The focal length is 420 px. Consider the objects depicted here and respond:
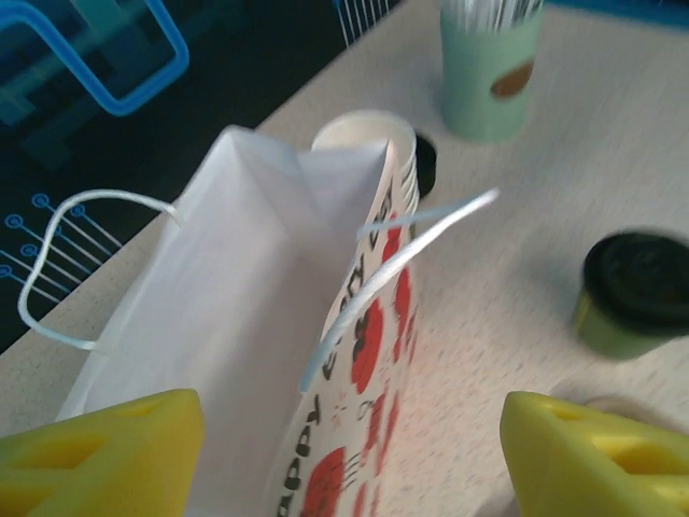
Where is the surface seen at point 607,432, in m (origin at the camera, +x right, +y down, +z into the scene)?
(0.044, 0.029, 0.070)

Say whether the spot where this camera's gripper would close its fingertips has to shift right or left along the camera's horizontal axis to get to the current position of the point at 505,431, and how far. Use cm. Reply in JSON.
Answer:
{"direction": "right", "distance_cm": 3.4}

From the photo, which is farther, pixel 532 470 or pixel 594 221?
pixel 594 221

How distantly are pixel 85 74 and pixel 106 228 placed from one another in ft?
0.659

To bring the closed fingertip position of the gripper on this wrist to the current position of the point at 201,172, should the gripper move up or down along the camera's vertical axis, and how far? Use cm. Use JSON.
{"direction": "up", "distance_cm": 8.4}

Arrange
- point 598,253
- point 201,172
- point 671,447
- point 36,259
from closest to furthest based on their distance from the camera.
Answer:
point 671,447 → point 201,172 → point 598,253 → point 36,259

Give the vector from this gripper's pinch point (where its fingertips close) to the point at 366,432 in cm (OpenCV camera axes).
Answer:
(1.3, 7.9, 17.9)

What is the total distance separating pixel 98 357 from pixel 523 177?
48.3cm

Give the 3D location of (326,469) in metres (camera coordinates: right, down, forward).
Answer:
(-0.009, 0.106, 0.209)

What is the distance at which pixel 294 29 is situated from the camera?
638 millimetres

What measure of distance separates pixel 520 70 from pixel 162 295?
448 mm

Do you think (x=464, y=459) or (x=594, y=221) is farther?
(x=594, y=221)

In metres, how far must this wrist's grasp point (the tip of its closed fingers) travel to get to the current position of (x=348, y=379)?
0.131

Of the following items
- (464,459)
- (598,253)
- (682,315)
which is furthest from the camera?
(464,459)

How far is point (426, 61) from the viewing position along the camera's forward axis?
0.667 meters

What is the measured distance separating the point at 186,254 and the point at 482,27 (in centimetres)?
37.9

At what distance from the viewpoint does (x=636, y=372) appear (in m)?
0.374

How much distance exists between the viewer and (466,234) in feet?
1.598

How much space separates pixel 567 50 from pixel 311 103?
39.1 centimetres

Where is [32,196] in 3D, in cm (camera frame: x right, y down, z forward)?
(-37.0, -7.3, 49.2)

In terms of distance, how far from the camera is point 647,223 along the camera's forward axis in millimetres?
444

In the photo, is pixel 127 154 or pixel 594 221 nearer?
pixel 594 221

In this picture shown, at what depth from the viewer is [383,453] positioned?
0.353 meters

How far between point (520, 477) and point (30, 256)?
2.023ft

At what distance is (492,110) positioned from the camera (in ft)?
1.658

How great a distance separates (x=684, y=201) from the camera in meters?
0.447

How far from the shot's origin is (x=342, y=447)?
9.03 inches
